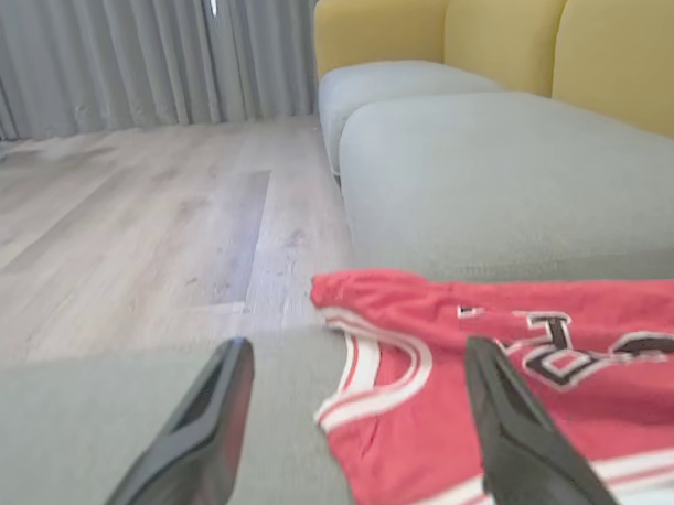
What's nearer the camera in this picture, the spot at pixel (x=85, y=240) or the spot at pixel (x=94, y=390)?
spot at pixel (x=94, y=390)

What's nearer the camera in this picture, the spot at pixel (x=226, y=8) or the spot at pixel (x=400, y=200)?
spot at pixel (x=400, y=200)

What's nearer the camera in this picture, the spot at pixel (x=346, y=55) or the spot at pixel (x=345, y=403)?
spot at pixel (x=345, y=403)

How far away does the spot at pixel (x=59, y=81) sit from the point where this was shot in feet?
11.1

